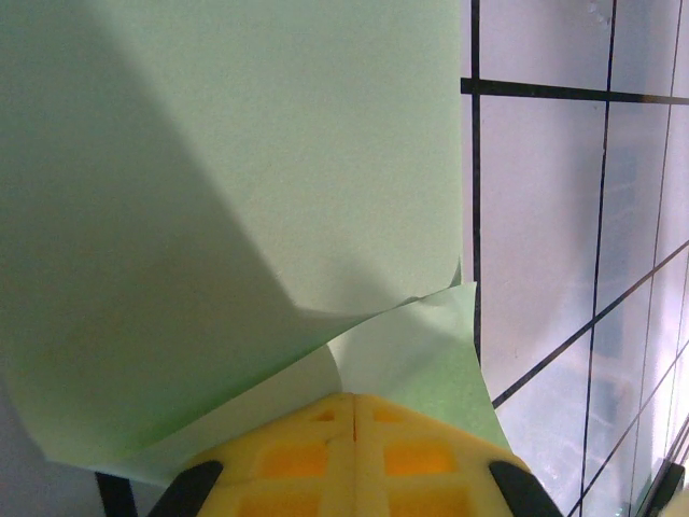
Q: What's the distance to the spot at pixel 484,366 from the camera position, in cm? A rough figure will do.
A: About 14 cm
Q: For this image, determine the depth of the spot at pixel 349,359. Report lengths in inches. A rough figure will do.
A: About 4 in
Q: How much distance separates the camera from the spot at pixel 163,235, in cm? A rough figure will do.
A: About 6 cm
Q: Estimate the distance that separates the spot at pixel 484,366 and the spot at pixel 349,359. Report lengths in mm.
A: About 63 mm
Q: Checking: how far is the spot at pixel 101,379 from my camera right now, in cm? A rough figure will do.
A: About 6 cm
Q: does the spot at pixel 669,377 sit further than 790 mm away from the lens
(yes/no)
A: No
